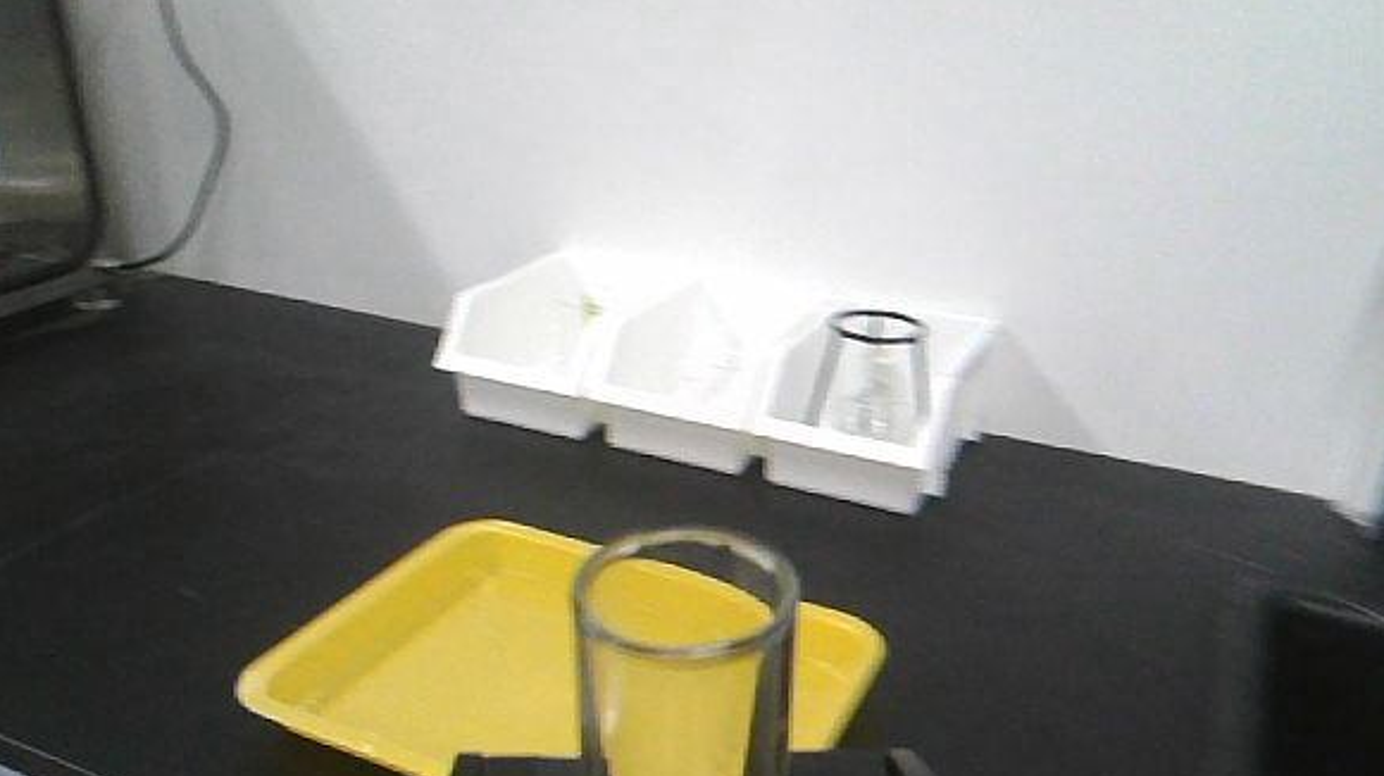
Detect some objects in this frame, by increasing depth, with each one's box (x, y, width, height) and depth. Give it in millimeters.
- white storage bin: [755, 305, 241, 209]; 992 mm
- white storage bin: [588, 286, 174, 188]; 1181 mm
- white storage bin: [436, 250, 245, 188]; 1208 mm

